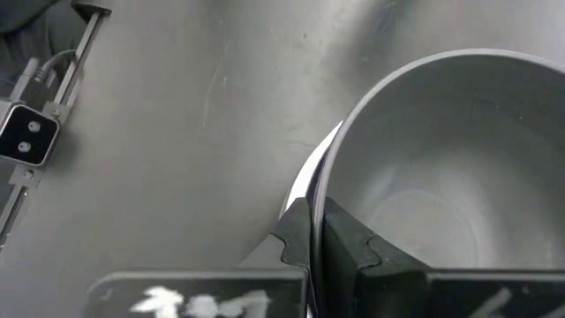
pixel (267,64) distance from lens - 28.7cm
pixel (544,262) z distance from camera - 13.2cm
depth to pixel (495,115) - 13.0cm
